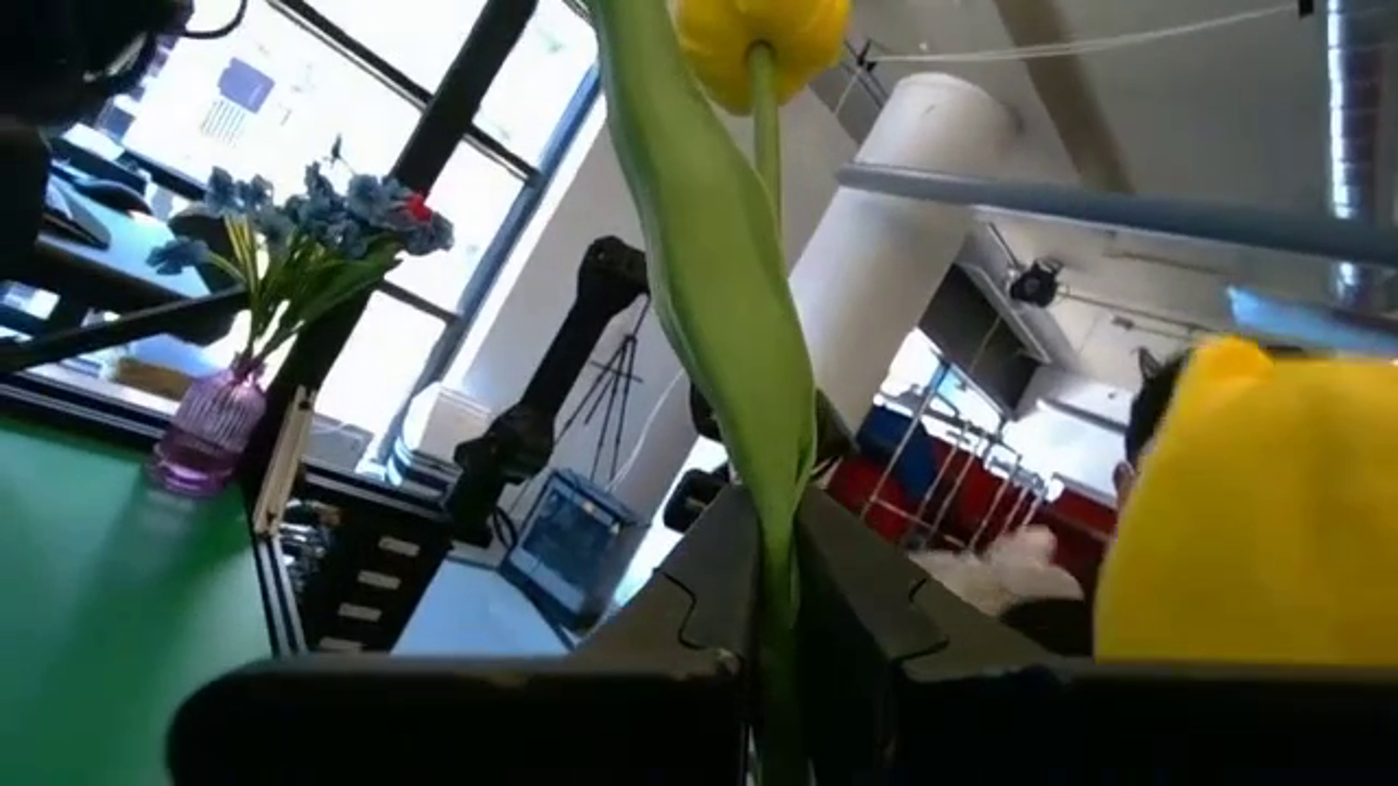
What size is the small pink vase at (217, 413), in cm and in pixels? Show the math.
Physical size ≈ 13.1 cm
Edge pixels: (179, 492), (244, 361)
Size in the image = √((244 - 179)² + (492 - 361)²) = 146 px
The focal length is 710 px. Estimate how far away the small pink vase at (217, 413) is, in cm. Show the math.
Depth = focal length · physical size / size in the image = 710 · 13.1 / 146 = 63.7 cm
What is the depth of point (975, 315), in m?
4.31
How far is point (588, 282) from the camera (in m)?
0.77
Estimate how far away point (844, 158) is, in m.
3.53
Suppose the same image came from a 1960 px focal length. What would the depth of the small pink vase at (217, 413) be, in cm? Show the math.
Depth = focal length · physical size / size in the image = 1960 · 13.1 / 146 = 175.9 cm
